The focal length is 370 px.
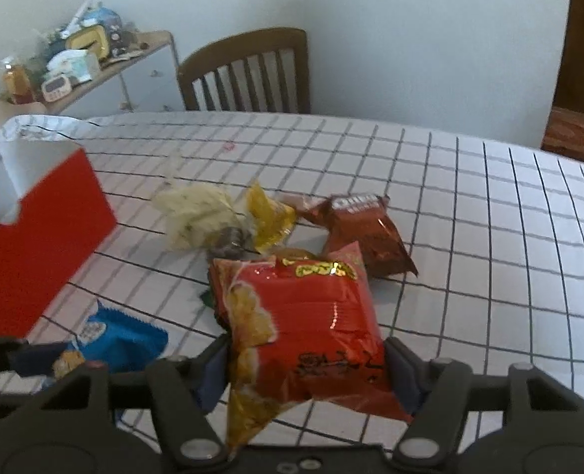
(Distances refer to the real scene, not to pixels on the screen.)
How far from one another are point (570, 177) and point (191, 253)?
477mm

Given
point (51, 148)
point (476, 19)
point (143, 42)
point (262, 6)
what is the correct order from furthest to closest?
point (143, 42) → point (262, 6) → point (476, 19) → point (51, 148)

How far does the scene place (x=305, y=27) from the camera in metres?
1.025

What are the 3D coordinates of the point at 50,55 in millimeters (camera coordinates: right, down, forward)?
(-759, -573, 874)

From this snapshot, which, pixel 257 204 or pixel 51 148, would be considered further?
pixel 51 148

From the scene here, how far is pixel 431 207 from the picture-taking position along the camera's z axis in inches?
14.41

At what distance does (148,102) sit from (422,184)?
1.013m

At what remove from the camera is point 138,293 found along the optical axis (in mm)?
323

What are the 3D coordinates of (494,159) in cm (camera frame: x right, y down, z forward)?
(25.9, -10.4, 42.1)

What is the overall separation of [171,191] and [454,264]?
277mm

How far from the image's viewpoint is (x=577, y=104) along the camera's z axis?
206.4 cm

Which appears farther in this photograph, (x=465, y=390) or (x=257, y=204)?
(x=257, y=204)

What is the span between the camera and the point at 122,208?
0.427 metres

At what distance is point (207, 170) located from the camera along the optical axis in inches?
18.24

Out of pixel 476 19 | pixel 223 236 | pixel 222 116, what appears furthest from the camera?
pixel 476 19

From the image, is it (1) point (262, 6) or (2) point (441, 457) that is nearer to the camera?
(2) point (441, 457)

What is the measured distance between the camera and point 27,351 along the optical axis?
0.159 meters

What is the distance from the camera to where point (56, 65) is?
834 millimetres

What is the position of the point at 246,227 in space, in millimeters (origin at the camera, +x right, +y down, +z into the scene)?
(-42, -9, 343)

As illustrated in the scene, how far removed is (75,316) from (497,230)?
1.390 feet

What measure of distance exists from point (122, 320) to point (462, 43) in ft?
3.679

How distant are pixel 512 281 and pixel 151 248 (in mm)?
350

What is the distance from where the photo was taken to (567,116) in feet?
6.742
